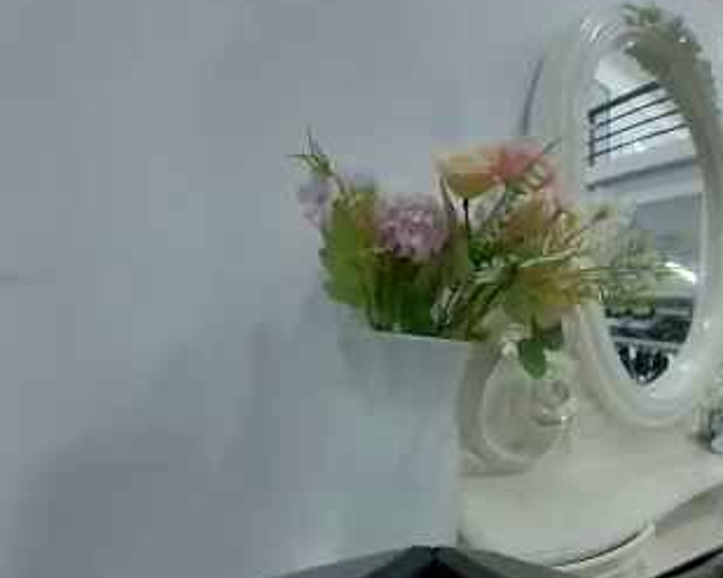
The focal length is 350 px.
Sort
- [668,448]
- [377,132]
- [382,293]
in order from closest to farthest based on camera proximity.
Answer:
[382,293]
[377,132]
[668,448]

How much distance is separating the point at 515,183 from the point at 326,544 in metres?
0.344

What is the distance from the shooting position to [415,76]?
13.86 inches

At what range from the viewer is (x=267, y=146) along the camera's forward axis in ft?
1.027

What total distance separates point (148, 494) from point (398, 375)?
0.817 ft

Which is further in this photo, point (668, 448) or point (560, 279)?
point (668, 448)

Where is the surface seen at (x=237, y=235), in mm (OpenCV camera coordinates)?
(-103, -46, 302)

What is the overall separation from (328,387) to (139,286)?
0.180 m

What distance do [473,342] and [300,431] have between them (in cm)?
17.2

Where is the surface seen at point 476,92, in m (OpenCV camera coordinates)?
(0.117, -0.222, 0.371)

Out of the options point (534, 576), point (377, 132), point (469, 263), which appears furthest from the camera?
point (377, 132)

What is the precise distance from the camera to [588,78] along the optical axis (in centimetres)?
36.4

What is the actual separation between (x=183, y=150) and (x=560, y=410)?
0.429m

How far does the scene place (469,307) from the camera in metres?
0.227

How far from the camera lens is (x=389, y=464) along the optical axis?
0.211 meters

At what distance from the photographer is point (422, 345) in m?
0.212

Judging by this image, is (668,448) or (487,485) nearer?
(487,485)

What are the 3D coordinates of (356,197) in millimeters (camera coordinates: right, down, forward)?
(-3, -47, 185)

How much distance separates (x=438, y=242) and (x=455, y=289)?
0.037 m

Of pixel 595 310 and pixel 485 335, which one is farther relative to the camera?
pixel 595 310

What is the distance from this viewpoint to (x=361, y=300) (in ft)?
0.752

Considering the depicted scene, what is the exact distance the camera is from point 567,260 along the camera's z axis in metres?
0.198

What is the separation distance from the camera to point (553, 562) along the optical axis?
0.577 feet
